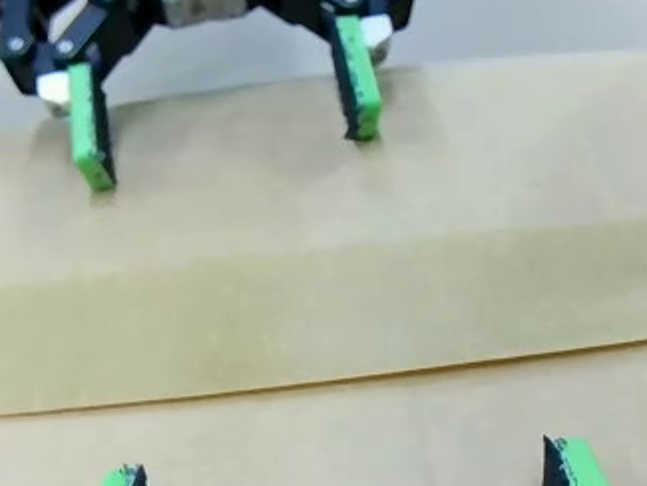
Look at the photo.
Operator: How much distance separates the camera from the spot at pixel x=192, y=353?
Robot: 190mm.
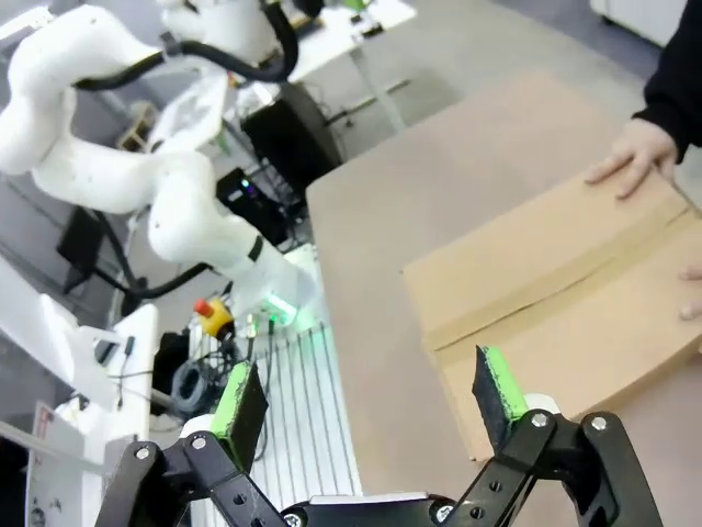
Operator: How much distance separates the camera from the spot at pixel x=650, y=247?
Robot: 356mm.
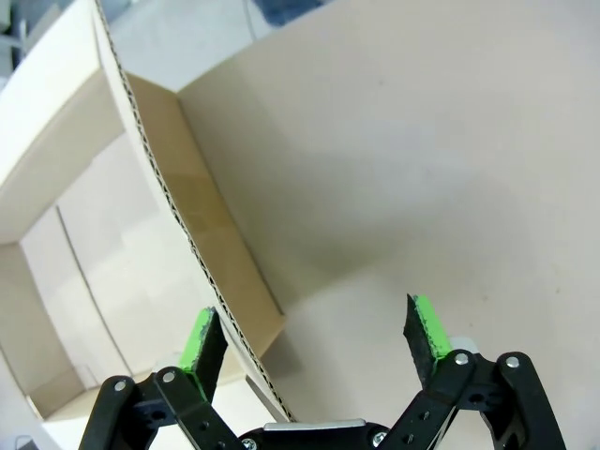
Operator: How much distance separates the camera from the spot at pixel x=552, y=267?
Robot: 254mm.
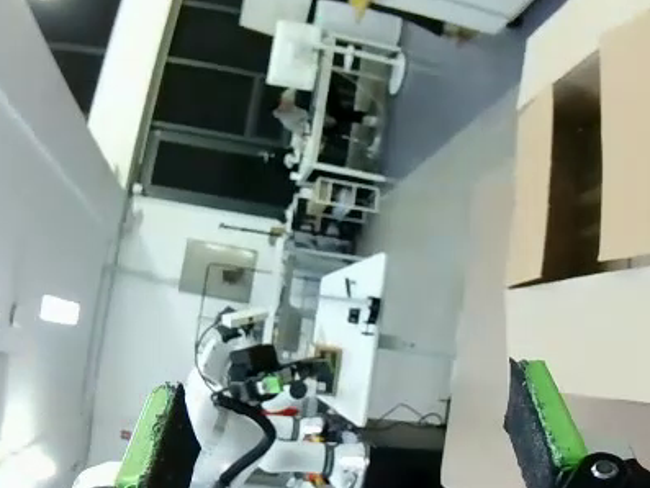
Operator: How much distance separates the camera from the spot at pixel x=223, y=198?
Robot: 5537mm.
